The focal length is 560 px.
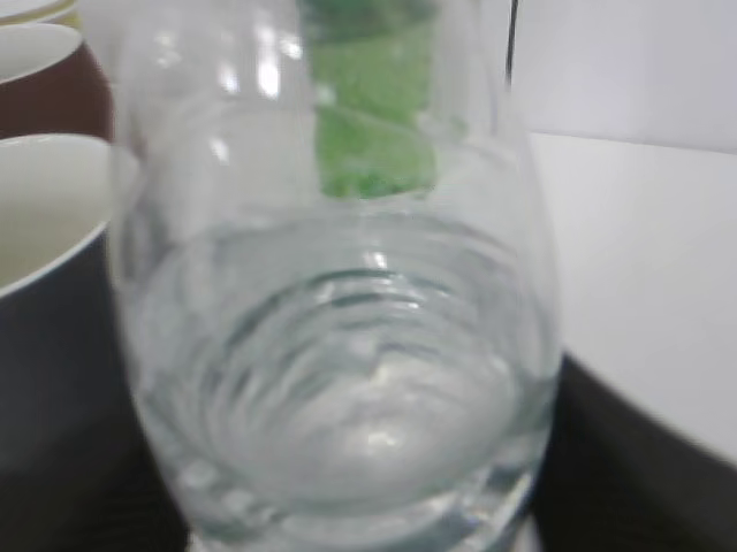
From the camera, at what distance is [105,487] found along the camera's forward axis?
6.8 centimetres

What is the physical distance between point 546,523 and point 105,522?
0.207 ft

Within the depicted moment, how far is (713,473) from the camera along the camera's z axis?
0.068 m

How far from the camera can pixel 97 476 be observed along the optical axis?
0.070 m

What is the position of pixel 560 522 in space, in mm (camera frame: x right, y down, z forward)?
(27, 39, 83)

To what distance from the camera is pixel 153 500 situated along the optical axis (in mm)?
76

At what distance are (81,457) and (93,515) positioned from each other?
1.6 cm

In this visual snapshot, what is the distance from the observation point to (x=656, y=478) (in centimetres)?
6.8

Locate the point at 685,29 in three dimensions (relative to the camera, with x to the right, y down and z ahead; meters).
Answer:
(0.151, -0.108, 0.272)

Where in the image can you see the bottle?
(346, 345)

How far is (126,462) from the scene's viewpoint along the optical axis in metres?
0.073

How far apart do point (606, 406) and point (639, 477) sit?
0.018 meters

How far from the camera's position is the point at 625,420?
3.22 inches

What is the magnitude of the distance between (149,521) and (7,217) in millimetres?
142

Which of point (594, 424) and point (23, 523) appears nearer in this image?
point (23, 523)

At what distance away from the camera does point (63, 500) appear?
0.065 meters
